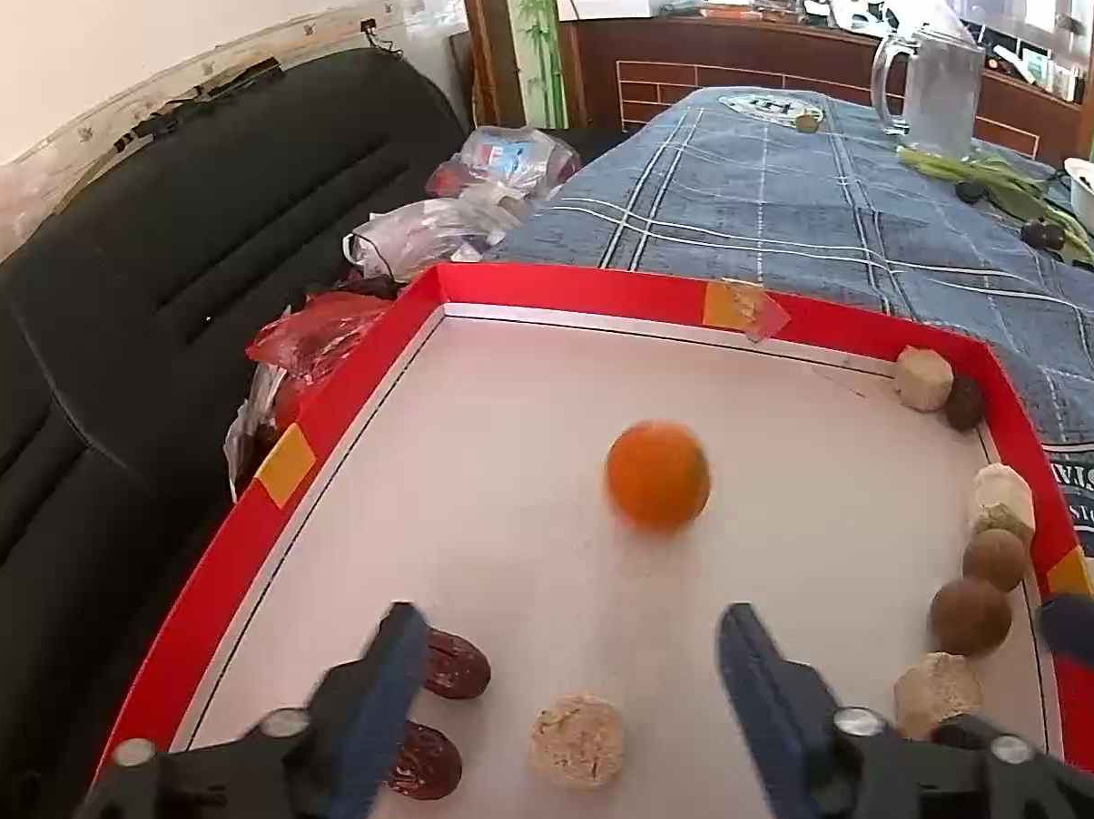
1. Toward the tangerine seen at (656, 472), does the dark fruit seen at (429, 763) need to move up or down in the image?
up
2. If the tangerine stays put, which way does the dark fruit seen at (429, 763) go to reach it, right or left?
right
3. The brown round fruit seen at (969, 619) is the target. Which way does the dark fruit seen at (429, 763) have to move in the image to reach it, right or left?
right
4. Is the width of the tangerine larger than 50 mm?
no
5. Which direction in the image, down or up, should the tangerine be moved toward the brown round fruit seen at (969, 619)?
down
